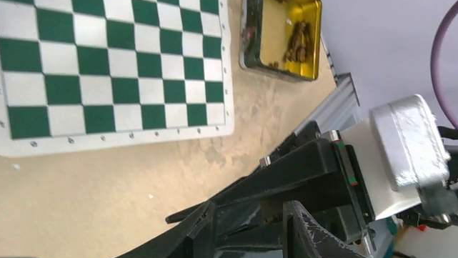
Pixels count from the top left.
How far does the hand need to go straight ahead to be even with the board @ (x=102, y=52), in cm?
28.7 centimeters

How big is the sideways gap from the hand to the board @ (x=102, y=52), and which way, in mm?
left: 212 millimeters

